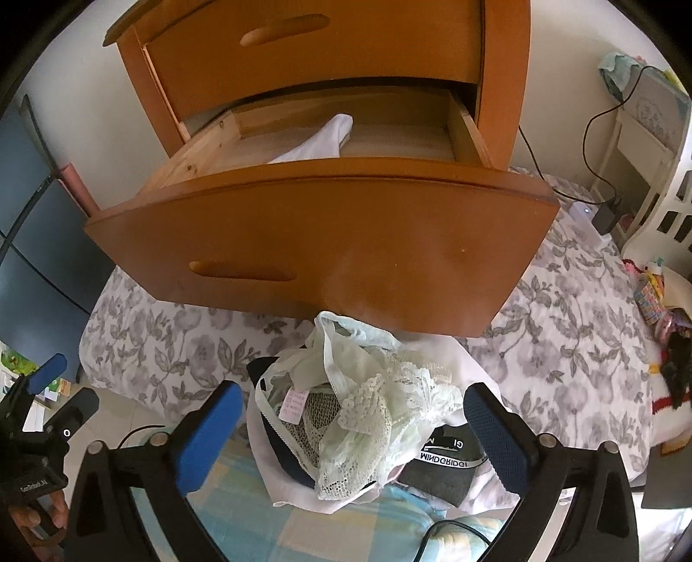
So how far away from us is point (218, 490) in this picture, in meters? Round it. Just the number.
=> 0.16
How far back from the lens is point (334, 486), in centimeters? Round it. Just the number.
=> 14
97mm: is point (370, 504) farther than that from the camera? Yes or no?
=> yes
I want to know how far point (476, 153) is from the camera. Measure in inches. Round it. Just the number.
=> 6
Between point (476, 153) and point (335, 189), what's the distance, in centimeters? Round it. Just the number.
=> 14
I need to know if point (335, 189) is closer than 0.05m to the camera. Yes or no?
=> no
